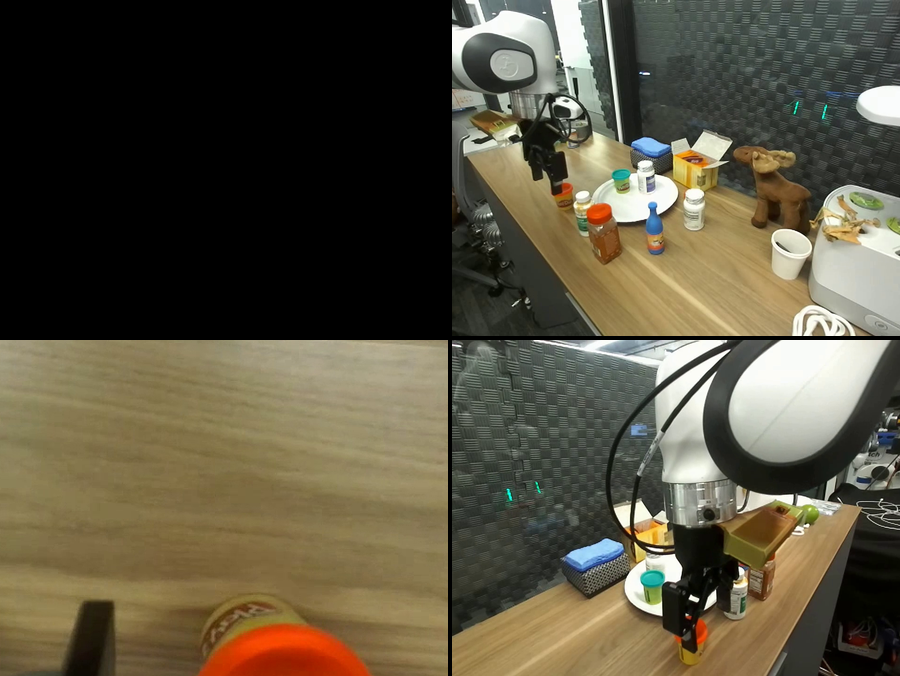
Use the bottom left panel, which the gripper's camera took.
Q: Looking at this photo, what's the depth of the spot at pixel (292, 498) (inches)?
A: 9.1 inches.
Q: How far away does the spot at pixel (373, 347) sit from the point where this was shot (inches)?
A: 8.8 inches.
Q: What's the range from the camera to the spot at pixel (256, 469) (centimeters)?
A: 22.7 centimeters.
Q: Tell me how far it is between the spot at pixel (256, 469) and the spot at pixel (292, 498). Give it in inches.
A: 0.6 inches.
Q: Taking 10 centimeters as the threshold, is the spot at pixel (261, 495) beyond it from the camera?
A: Yes.
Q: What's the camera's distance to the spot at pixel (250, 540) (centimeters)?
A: 23.1 centimeters.
